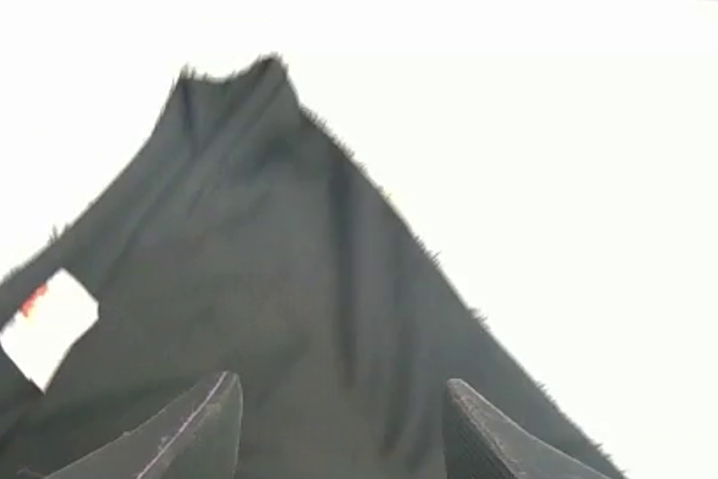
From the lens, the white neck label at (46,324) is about 9.0 inches away.
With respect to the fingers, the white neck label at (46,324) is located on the left.
